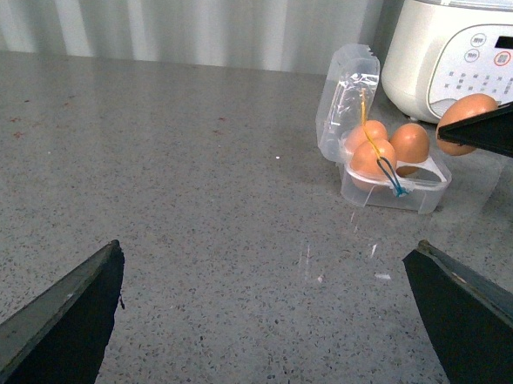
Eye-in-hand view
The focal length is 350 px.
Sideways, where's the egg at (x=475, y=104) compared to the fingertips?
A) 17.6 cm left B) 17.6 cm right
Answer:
B)
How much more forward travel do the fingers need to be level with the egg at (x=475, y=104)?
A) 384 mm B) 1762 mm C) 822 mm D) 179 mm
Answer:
D)
